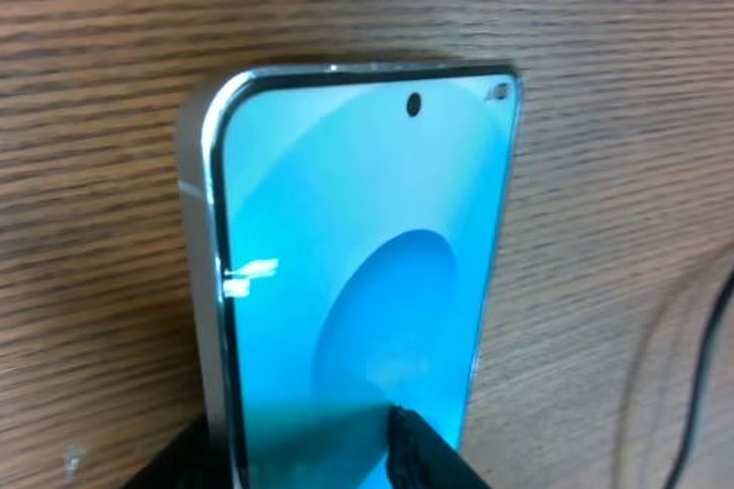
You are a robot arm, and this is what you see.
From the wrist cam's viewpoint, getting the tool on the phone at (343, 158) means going up.
